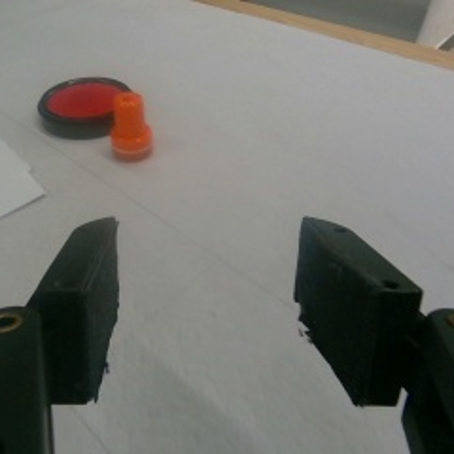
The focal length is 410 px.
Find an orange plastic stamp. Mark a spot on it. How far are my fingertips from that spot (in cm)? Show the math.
Where the fingertips would meet: pixel (204, 250), depth ≈ 11.2 cm
Orange plastic stamp: pixel (131, 133), depth ≈ 25.3 cm
Forward = object depth - fingertip depth = 25.3 - 11.2 = 14.1 cm
Right of the fingertips ≈ -3.3 cm
Down from the fingertips ≈ -6.4 cm
Straight-line distance = sqrt(forward^2 + right^2 + down^2) = sqrt(14.1^2 + (-3.3)^2 + (-6.4)^2) = 15.8 cm
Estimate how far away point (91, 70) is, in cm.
36.0
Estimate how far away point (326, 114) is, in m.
0.299
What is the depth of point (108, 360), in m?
0.163
